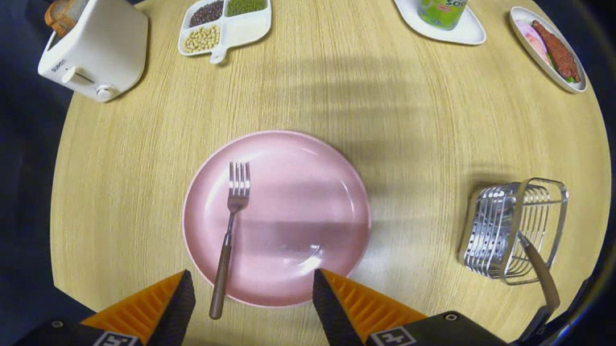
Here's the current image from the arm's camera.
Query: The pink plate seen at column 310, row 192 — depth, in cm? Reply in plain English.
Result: From the viewpoint of this photo, the pink plate seen at column 310, row 192 is 28.2 centimeters away.
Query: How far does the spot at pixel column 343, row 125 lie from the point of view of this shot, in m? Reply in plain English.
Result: The z-distance from the camera to the spot at pixel column 343, row 125 is 0.295 meters.
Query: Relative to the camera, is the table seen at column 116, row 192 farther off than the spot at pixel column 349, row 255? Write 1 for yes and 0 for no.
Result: 1
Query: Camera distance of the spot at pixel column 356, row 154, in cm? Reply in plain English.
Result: In camera coordinates, the spot at pixel column 356, row 154 has a depth of 28.8 centimeters.
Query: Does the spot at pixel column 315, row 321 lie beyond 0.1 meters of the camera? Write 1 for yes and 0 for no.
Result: 1
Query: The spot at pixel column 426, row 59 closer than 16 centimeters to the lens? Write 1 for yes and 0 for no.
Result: 0
